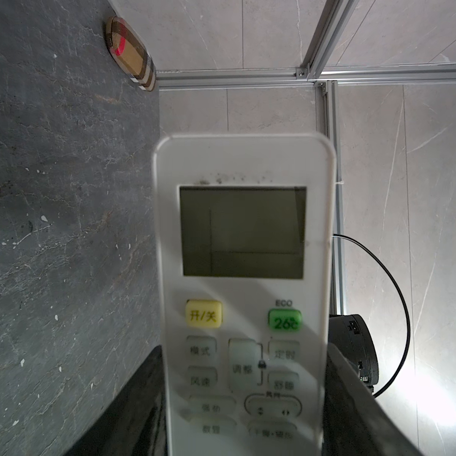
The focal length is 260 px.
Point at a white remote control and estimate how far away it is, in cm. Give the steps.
Pixel: (243, 190)
Edges: (160, 294), (328, 294)
Apparent size = 328 - 160 = 168 px
Actual size ≈ 5.3 cm
Distance from the camera = focal length * actual size / apparent size = 260 * 5.3 / 168 = 8.2 cm
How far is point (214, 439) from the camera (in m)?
0.088
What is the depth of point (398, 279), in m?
0.725
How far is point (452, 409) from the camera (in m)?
0.717
